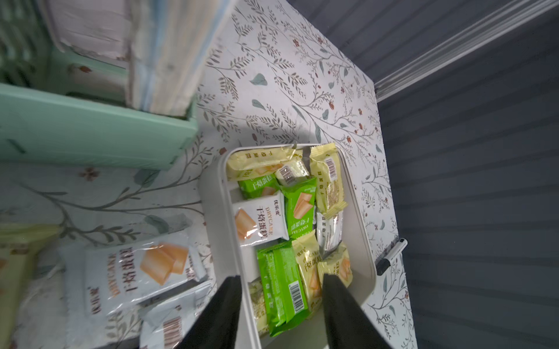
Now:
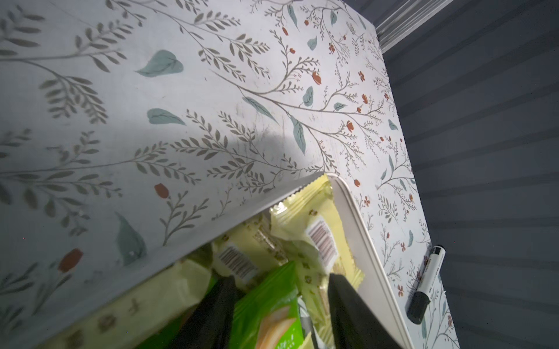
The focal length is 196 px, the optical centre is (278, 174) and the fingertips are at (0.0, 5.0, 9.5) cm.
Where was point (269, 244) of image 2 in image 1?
[304, 169]
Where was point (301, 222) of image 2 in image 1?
[322, 157]
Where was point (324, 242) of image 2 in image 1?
[331, 167]
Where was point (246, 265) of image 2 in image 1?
[291, 178]
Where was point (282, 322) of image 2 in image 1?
[307, 203]
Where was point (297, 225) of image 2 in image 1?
[320, 158]
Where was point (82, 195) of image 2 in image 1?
[228, 127]
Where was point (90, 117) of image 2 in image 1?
[232, 96]
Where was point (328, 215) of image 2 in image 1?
[334, 159]
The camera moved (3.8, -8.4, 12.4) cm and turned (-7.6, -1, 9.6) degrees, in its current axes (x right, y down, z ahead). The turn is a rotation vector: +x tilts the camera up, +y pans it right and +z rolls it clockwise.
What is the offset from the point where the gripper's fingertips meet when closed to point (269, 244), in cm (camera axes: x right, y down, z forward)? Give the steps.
In image 1: (304, 169)
Lens distortion: small
Corrected for the turn = (304, 169) rotated by (7.6, 1, -9.6) degrees = (304, 138)
Parallax in y = 138 - 244 = -106 px
Pixels from centre = 138 - 174 = -36 px
Depth = (focal length * move down - pixels from centre * move ahead) / parallax = (196 * (-8.4) - (-36) * 12.4) / (-106) = (-1646.4 - (-446.4)) / (-106) = -1200 / (-106) = 11.3 cm
Right of the camera ~ -0.5 cm
Down from the camera ~ 3.8 cm
Offset = (right, down, depth) - fingertips = (-0.5, 3.8, 11.3) - (0.0, 5.0, 9.5) = (-0.5, -1.2, 1.8) cm
Between the fingers? no
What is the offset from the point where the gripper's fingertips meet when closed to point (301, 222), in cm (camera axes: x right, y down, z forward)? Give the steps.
In image 1: (322, 157)
Lens distortion: small
Corrected for the turn = (322, 157) rotated by (7.6, 1, -9.6) degrees = (321, 123)
Parallax in y = 123 - 222 = -99 px
Pixels from centre = 123 - 174 = -51 px
Depth = (focal length * move down - pixels from centre * move ahead) / parallax = (196 * (-8.4) - (-51) * 12.4) / (-99) = (-1646.4 - (-632.4)) / (-99) = -1014 / (-99) = 10.2 cm
Right of the camera = (x - centre x) * depth / focal length = (301 - 278) * 10.2 / 196 = 1.2 cm
Down from the camera = (y - centre y) * depth / focal length = (222 - 174) * 10.2 / 196 = 2.5 cm
Offset = (right, down, depth) - fingertips = (1.2, 2.5, 10.2) - (0.0, 5.0, 9.5) = (1.2, -2.5, 0.7) cm
Between the fingers? no
